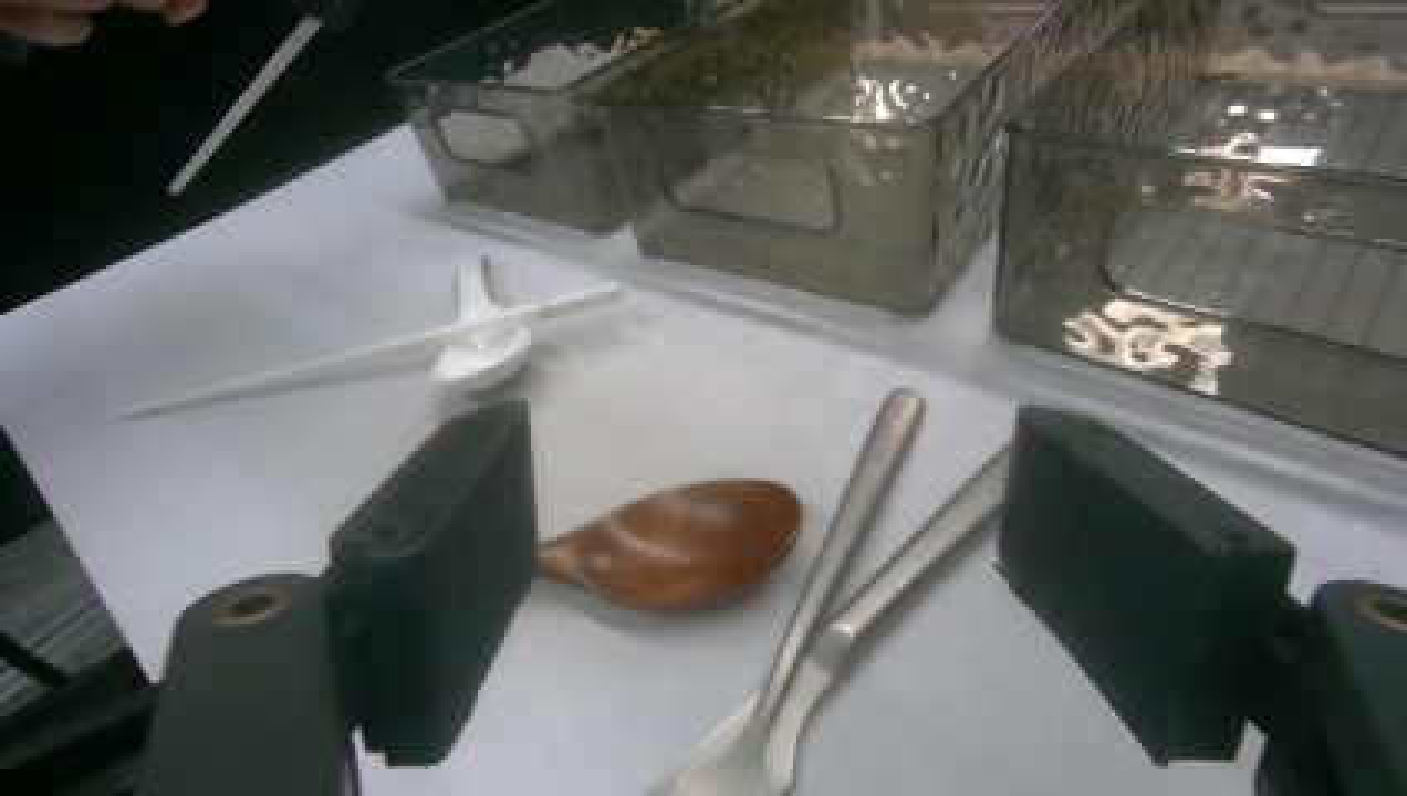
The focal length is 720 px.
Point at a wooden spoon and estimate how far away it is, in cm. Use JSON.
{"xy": [685, 545], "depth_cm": 19.6}
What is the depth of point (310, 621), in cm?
6.1
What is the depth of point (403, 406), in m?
0.296
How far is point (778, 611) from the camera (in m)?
0.196
